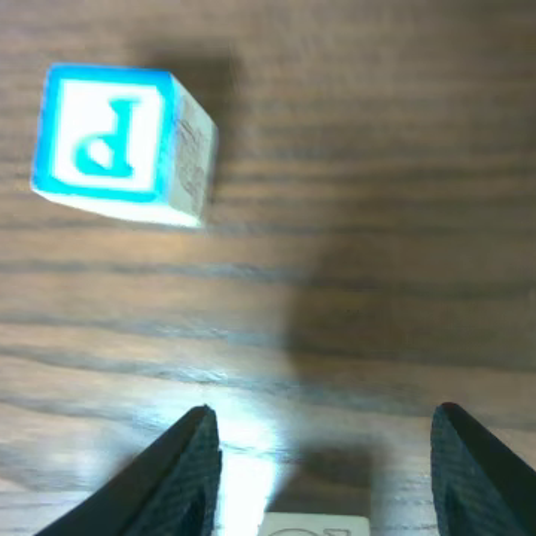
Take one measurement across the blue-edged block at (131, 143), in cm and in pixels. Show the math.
Real size ≈ 4.2 cm
Opposite edges: (39, 130), (215, 155)
Size in pixels = sqrt((215 - 39)^2 + (155 - 130)^2) = 178 px
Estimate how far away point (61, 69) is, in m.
0.107
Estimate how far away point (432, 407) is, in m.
0.128
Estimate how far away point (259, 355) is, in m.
0.132
